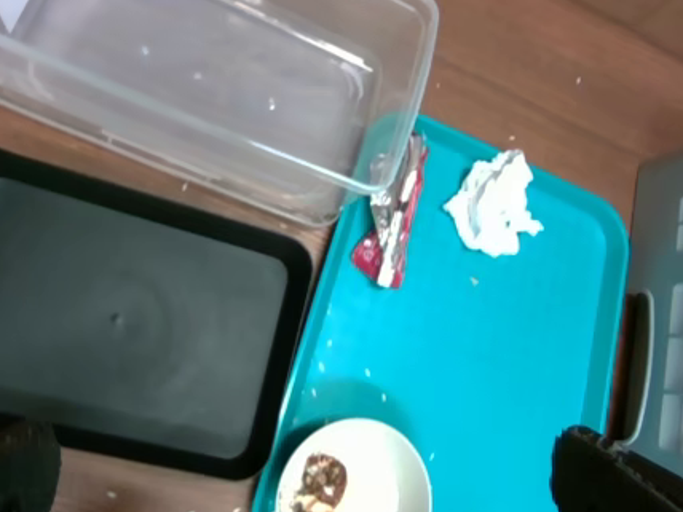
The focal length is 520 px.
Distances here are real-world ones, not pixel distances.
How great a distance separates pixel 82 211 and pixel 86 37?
0.153 m

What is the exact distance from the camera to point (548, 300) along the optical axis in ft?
1.715

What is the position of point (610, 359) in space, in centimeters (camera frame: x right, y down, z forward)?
(25.9, 10.1, 51.6)

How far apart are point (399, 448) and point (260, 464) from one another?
10.8 centimetres

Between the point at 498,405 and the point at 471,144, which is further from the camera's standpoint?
the point at 471,144

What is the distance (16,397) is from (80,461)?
6.5 centimetres

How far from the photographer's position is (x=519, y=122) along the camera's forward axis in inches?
22.19

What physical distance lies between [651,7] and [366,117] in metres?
0.385

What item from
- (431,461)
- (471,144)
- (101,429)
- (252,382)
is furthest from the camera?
(471,144)

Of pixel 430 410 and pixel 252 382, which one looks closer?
pixel 252 382

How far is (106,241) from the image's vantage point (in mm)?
396

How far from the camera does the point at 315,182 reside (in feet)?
1.260

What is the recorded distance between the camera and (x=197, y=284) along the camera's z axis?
413mm

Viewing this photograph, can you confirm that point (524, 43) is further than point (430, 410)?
Yes

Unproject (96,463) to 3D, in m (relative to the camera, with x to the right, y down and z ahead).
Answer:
(-0.179, 0.151, 0.363)

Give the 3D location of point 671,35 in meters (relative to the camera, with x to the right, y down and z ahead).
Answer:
(0.391, -0.262, 0.643)

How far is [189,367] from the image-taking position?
0.398 meters

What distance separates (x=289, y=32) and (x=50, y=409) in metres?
0.383

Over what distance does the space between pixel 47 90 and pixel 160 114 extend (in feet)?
0.387

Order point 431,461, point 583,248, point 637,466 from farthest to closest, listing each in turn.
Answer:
1. point 583,248
2. point 431,461
3. point 637,466

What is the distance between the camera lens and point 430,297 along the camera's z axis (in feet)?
1.574

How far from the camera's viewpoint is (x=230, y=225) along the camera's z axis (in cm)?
42.8

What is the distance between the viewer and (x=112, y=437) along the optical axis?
369 mm
